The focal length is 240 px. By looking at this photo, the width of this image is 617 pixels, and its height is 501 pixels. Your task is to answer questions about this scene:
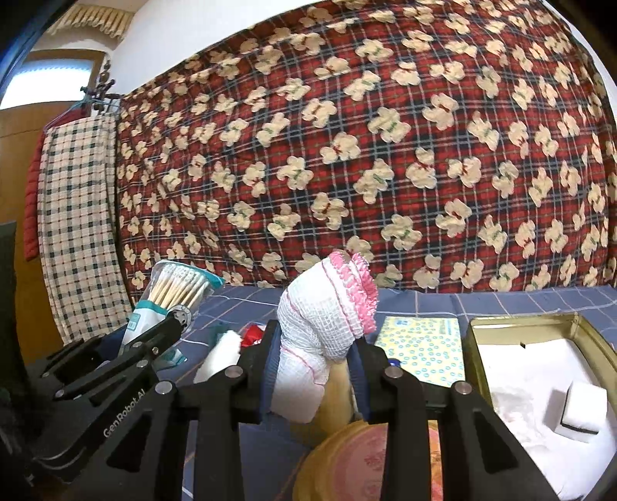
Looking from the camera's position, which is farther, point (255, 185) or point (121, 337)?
point (255, 185)

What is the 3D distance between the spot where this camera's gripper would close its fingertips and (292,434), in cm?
12.4

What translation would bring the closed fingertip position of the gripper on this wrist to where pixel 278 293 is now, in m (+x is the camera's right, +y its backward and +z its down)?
(-0.075, -0.397, 0.026)

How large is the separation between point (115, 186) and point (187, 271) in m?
0.94

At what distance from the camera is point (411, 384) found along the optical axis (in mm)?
67

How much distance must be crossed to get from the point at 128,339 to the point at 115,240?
88.7 centimetres

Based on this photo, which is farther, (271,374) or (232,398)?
(271,374)

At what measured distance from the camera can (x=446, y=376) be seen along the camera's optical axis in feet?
0.50

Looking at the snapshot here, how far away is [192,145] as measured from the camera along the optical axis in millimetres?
514

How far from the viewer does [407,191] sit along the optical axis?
1.295 feet

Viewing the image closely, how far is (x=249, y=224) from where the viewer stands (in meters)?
0.52

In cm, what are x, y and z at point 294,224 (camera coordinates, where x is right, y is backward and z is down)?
(-3.5, -48.6, -8.5)

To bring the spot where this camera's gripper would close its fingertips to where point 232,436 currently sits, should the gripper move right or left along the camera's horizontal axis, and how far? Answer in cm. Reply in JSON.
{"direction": "left", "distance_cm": 2.1}

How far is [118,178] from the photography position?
678 millimetres

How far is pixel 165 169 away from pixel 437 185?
70.9cm

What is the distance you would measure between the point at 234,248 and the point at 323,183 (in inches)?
10.88

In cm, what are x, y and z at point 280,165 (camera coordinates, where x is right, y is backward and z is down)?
(-6.3, -45.4, -20.5)

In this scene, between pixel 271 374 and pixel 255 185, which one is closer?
pixel 271 374

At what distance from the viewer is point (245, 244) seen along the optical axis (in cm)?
54.4

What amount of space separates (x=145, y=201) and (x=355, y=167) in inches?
28.60

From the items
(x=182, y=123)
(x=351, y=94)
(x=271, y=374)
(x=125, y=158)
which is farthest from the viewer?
(x=125, y=158)

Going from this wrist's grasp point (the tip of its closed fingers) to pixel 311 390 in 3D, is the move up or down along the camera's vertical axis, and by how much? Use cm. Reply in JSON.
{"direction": "down", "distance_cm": 2.0}

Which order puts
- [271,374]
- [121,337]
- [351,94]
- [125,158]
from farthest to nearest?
1. [125,158]
2. [351,94]
3. [121,337]
4. [271,374]

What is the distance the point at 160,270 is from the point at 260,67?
533 millimetres

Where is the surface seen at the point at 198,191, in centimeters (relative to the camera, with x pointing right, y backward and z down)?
(-29.1, -54.2, -19.0)

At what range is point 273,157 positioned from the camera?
0.46m

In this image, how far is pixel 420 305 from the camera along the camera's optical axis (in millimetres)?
389
